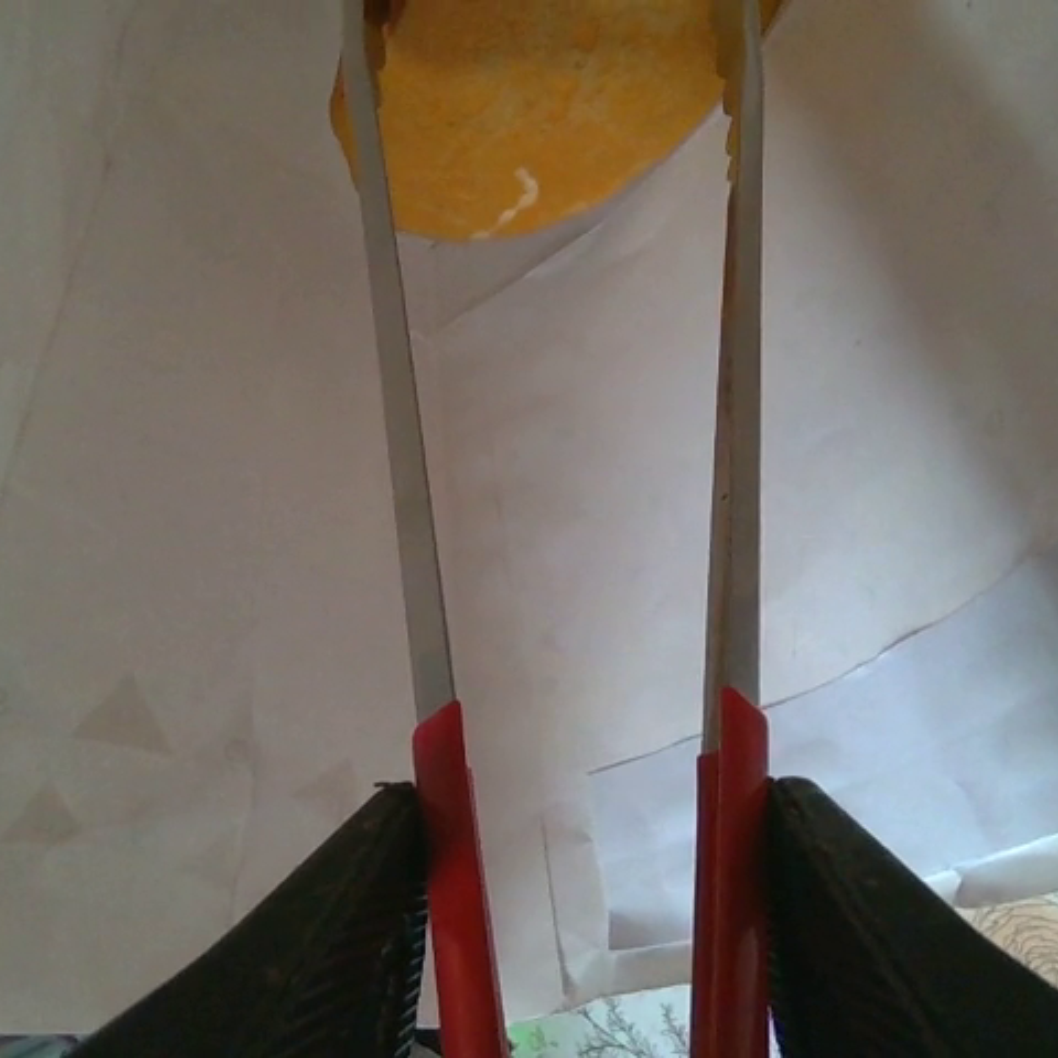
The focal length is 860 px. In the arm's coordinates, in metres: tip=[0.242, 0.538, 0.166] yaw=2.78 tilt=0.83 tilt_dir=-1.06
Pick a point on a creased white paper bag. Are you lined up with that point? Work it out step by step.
Creased white paper bag: pixel (926, 397)
Where the gripper would land if lowered straight down: (985, 669)
Gap right in the picture ≈ -0.010 m
Gap up in the picture ≈ 0.068 m
Picture right, in the arm's axes = (cos(yaw), sin(yaw)) = (cos(2.78), sin(2.78)) = (-0.935, 0.354)
Picture up, in the arm's axes = (-sin(yaw), cos(yaw)) = (-0.354, -0.935)
Move = gap right × picture right + gap up × picture up = -0.010 × (-0.935, 0.354) + 0.068 × (-0.354, -0.935) = (-0.015, -0.067) m
New position = tip + move = (0.242, 0.538) + (-0.015, -0.067) = (0.227, 0.471) m
Length of the move = √((-0.015)² + (-0.067)²) = 0.069 m
Lined up (within 0.02 m)? 0.069 ≥ 0.02, so no
